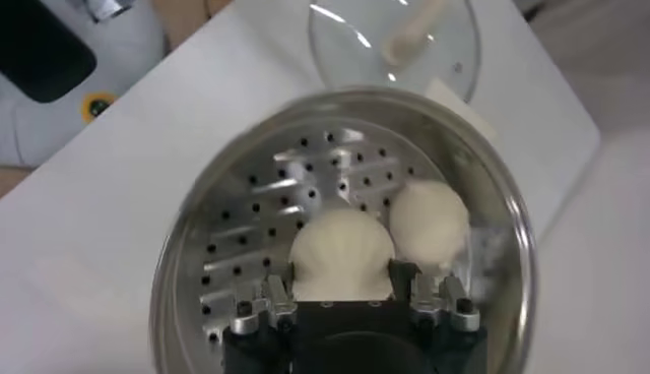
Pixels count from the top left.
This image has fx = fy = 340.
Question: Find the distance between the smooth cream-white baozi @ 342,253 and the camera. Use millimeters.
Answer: 224

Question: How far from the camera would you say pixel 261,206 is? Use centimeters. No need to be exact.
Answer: 28

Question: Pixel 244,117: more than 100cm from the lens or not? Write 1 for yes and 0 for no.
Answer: 0

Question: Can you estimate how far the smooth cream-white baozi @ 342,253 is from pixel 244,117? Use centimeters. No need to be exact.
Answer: 26

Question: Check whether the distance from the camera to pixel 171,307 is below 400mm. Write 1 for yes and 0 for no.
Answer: 1

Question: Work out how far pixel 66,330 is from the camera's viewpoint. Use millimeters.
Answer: 351

